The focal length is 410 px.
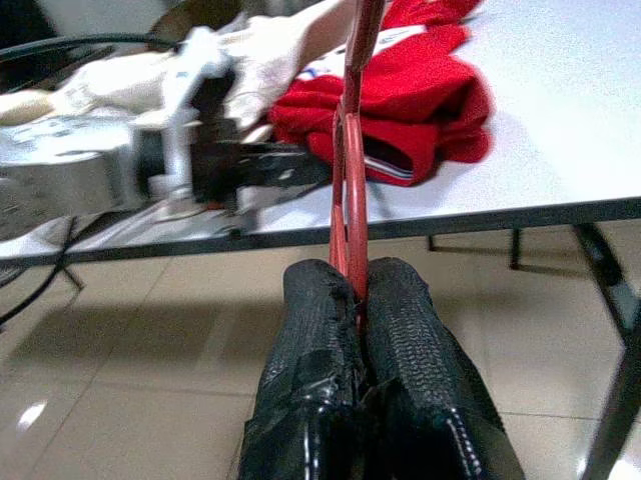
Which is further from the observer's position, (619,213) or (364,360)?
(619,213)

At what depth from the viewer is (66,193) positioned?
25.2 centimetres

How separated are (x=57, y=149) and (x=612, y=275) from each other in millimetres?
562

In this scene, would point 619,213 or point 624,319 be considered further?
point 624,319

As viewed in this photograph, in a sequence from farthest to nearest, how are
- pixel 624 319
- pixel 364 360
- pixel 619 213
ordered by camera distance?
pixel 624 319 → pixel 619 213 → pixel 364 360

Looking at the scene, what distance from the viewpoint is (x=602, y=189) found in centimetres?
24.5

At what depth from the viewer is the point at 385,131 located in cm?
27.3

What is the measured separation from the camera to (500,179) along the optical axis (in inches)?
10.86

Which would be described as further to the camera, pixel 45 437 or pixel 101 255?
pixel 45 437

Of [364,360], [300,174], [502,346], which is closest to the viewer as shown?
[364,360]

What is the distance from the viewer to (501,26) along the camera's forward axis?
507 mm

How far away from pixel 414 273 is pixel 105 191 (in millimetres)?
241

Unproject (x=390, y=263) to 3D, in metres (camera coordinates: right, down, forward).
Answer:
(0.017, 0.006, 0.091)

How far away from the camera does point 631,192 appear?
23.6 centimetres

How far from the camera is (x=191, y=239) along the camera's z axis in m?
0.32

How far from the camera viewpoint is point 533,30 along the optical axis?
0.47m

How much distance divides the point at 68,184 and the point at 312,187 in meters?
0.17

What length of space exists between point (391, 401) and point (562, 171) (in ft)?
0.87

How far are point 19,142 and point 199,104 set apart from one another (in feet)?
0.37

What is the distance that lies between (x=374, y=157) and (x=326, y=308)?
0.25 metres

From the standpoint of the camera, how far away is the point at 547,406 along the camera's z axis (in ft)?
2.69

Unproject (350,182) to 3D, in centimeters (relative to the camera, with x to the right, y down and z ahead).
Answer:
(0.8, -1.2, 9.1)

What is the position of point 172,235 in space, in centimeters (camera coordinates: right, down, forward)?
(-11.9, -0.2, 33.5)
